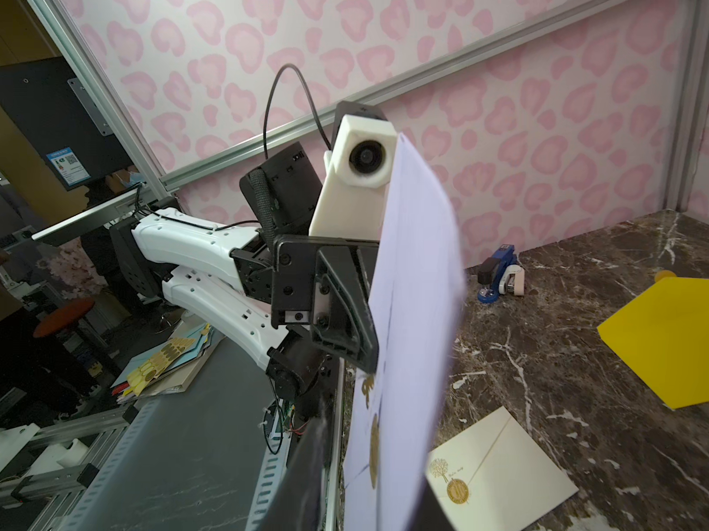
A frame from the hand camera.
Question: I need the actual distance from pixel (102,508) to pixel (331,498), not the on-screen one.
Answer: around 425 mm

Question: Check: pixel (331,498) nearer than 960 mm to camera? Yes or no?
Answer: yes

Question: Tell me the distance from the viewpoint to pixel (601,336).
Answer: around 447 mm

